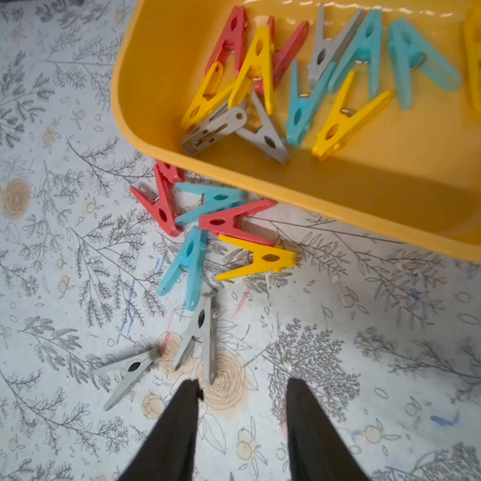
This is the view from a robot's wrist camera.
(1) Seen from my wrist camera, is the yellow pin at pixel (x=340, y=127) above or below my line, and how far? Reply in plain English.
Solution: The vertical component of the yellow pin at pixel (x=340, y=127)'s offset from the gripper axis, in the wrist image, is 7.1 centimeters up.
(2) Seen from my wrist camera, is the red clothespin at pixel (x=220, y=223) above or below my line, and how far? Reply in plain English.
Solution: The vertical component of the red clothespin at pixel (x=220, y=223)'s offset from the gripper axis, in the wrist image, is 1.0 centimeters up.
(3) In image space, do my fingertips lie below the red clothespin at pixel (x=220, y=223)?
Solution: Yes.
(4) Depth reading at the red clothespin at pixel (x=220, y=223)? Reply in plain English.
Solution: The red clothespin at pixel (x=220, y=223) appears at a camera distance of 20.0 centimeters.
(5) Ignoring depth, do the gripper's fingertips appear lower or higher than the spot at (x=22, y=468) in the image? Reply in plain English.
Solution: In the image, the gripper's fingertips appear higher than the spot at (x=22, y=468).
